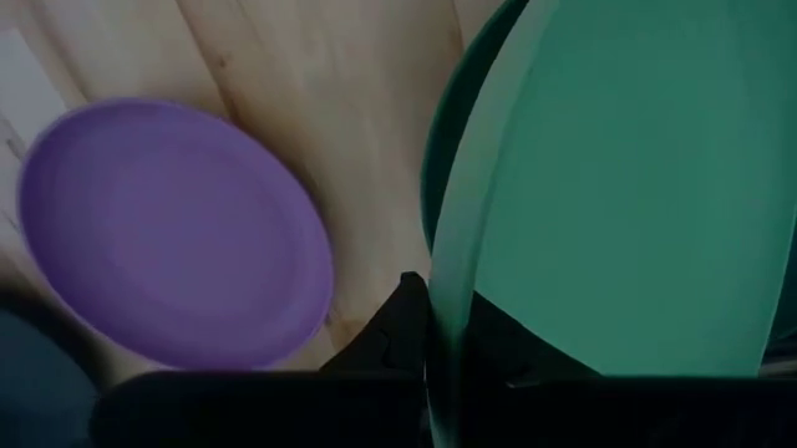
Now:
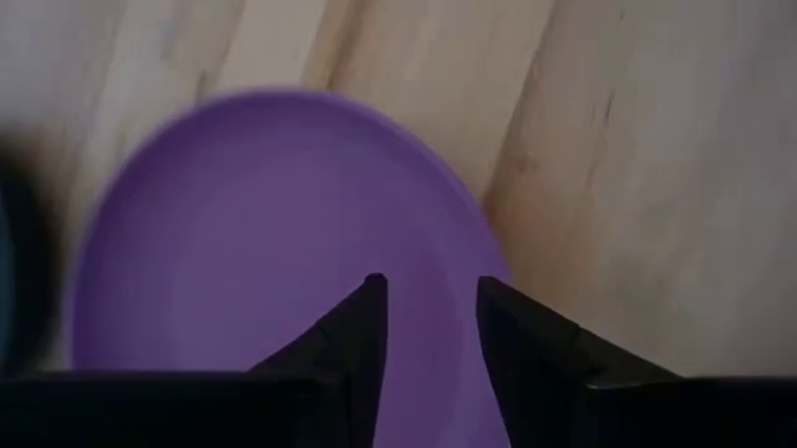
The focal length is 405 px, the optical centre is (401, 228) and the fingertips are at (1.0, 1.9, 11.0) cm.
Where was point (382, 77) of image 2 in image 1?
[106, 65]
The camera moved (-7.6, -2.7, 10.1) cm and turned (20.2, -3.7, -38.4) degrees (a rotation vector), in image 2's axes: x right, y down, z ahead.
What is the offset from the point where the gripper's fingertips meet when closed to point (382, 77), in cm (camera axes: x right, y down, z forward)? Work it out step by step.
Match in image 1: (106, 65)
Lens distortion: small
Corrected for the turn = (106, 65) rotated by (-20.2, 3.7, 38.4) degrees = (272, 96)
Shift in x = 272 - 382 = -110 px
Pixels from centre = 272 - 401 = -129 px
Depth = (focal length × move right - pixels from centre × move ahead) / shift = (405 × (-7.6) - (-129) × 10.1) / (-110) = (-3078 - (-1302.9)) / (-110) = -1775.1 / (-110) = 16.1 cm
Right of the camera = (x - centre x) × depth / focal length = (382 - 401) × 16.1 / 405 = -0.8 cm
Down from the camera = (y - centre y) × depth / focal length = (77 - 228) × 16.1 / 405 = -6.0 cm
Offset = (right, down, depth) - fingertips = (-0.8, -6.0, 16.1) - (1.0, 1.9, 11.0) = (-1.8, -7.9, 5.1) cm
Between the fingers? no
